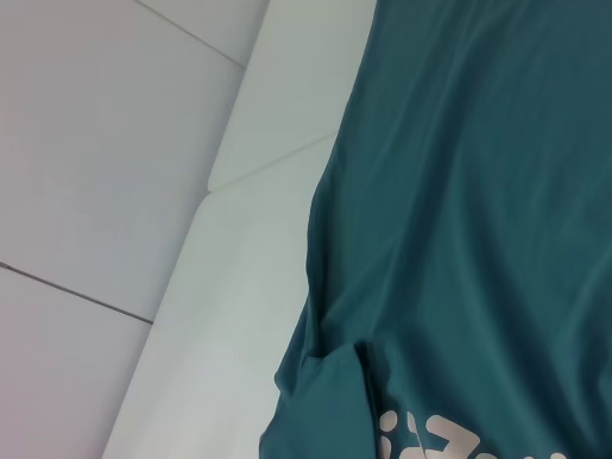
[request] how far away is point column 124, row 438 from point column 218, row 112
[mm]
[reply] 458mm
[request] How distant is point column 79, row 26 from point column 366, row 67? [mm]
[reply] 451mm
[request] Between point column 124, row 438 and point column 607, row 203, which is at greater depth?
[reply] Point column 124, row 438
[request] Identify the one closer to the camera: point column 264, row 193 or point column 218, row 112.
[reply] Point column 264, row 193
